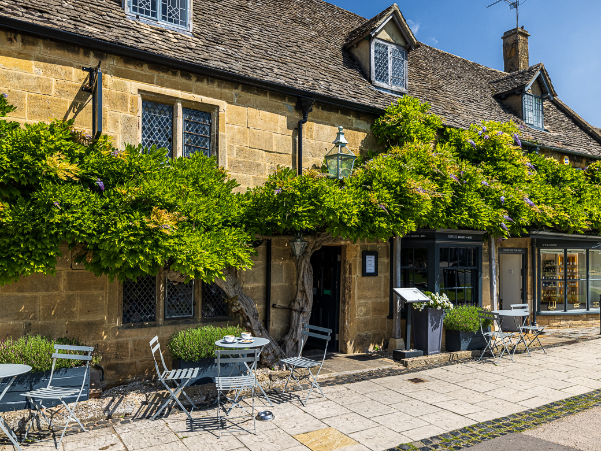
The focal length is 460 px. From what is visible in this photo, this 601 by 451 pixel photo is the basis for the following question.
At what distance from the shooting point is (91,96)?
7.56 meters

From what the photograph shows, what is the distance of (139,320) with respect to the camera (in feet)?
26.2

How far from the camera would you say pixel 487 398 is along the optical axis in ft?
23.3

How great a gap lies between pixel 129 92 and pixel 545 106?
17.0m

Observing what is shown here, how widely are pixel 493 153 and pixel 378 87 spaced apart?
3.38 metres

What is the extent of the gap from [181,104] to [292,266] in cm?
383

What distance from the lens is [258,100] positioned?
30.5ft

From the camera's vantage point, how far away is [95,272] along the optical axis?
21.5 ft

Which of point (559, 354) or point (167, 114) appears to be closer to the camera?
point (167, 114)

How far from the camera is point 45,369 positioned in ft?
19.8

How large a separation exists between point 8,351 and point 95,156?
279 centimetres

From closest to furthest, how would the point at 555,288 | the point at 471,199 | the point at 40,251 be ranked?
the point at 40,251
the point at 471,199
the point at 555,288

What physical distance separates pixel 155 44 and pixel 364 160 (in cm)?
504

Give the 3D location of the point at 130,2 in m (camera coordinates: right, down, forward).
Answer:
(-3.18, -4.18, 8.68)

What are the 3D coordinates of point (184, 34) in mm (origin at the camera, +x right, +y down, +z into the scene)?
(-2250, -3703, 9007)

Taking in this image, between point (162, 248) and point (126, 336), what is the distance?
2.19 metres

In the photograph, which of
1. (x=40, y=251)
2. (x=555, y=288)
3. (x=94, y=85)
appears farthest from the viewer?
(x=555, y=288)

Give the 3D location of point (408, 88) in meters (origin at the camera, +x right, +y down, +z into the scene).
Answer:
(2.94, -3.74, 12.48)

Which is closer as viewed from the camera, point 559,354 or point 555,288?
point 559,354

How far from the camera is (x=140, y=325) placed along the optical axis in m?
7.87

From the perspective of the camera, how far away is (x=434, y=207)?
29.6ft

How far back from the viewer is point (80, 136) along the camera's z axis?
6810 mm

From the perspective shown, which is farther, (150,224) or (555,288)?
(555,288)
